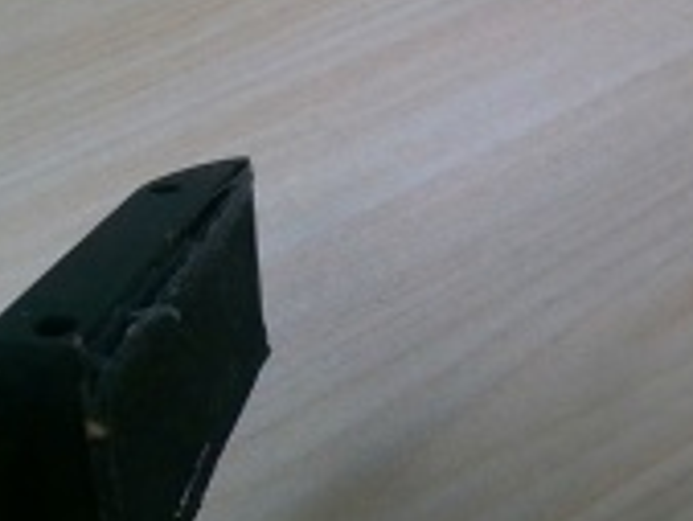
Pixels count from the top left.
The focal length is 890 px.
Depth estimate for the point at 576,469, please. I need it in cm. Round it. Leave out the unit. 12
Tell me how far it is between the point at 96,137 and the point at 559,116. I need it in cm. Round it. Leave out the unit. 8
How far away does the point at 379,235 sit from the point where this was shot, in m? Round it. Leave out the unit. 0.14
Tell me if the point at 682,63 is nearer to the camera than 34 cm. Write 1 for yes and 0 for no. 1
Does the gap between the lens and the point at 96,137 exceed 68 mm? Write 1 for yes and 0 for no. 1
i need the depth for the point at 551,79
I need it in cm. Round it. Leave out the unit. 15
